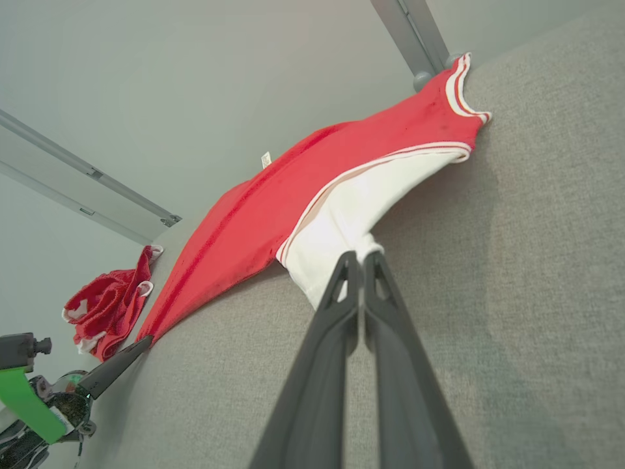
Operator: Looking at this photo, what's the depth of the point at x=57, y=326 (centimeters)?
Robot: 90.6 cm.
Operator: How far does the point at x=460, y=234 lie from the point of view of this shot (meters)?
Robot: 0.174 m.
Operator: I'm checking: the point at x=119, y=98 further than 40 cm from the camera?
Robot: Yes.
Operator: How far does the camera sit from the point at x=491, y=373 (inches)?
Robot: 5.2 in.
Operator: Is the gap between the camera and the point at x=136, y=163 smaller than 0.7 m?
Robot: No.
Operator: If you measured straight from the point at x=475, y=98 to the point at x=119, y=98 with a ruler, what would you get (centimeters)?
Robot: 78.3 cm.
